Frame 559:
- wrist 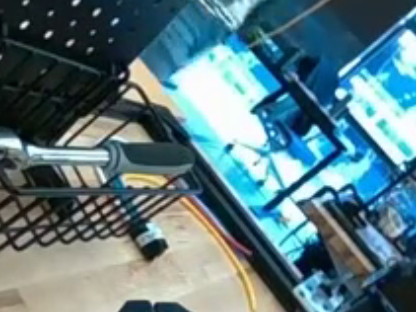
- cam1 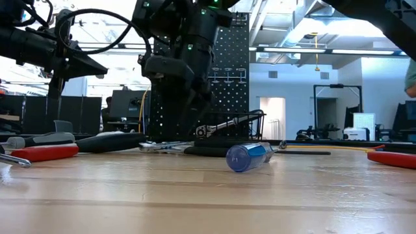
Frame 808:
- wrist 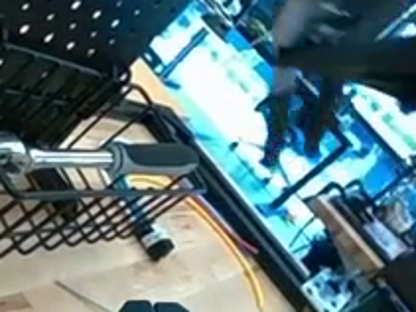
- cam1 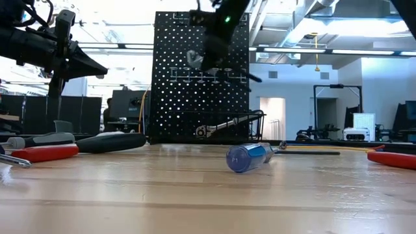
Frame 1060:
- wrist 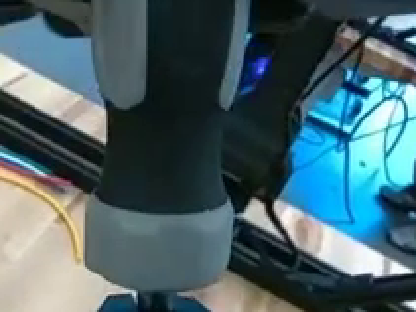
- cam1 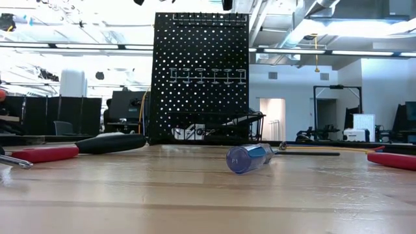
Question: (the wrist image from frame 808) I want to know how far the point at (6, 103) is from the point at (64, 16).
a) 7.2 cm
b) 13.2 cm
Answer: a

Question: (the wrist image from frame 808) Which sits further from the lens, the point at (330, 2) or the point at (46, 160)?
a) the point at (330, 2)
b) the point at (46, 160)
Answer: b

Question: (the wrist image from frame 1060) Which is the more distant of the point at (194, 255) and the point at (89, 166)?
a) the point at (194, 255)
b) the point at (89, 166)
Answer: b

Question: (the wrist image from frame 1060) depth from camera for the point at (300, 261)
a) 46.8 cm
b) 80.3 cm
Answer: b

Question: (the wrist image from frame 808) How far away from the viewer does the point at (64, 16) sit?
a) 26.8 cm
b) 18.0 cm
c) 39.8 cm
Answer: c

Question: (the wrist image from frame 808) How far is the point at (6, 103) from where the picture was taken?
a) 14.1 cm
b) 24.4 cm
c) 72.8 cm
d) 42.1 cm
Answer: d

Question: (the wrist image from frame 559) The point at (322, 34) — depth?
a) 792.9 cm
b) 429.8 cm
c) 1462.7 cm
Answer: b

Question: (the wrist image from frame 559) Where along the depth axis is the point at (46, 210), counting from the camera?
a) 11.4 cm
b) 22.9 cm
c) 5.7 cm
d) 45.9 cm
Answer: d

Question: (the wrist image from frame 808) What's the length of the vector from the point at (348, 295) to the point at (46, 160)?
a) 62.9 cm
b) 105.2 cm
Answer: a

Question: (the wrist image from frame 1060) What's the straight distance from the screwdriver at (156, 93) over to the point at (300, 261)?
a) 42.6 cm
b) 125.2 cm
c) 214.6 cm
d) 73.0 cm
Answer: d

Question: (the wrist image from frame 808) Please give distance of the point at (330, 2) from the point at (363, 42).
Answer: 2.9 cm

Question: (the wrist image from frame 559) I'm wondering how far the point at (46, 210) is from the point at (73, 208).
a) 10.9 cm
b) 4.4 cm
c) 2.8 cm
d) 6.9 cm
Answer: c

